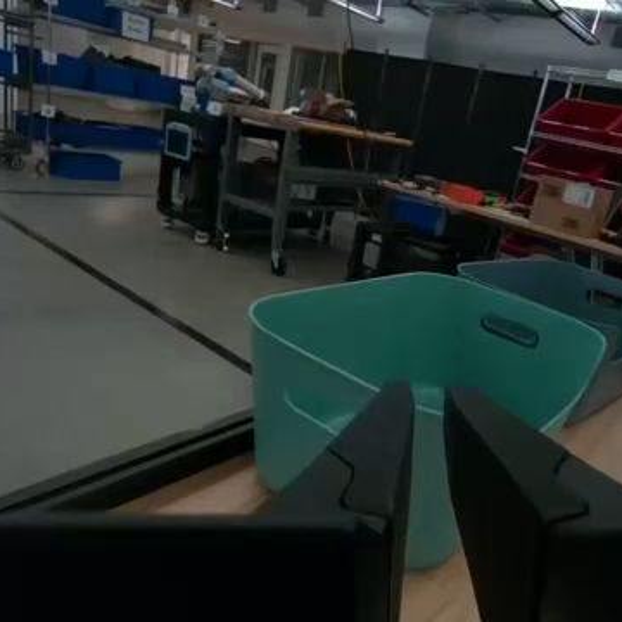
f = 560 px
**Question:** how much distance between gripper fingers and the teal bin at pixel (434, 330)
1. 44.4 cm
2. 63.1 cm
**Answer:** 1. 44.4 cm

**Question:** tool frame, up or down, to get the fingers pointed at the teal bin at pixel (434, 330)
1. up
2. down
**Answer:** 2. down

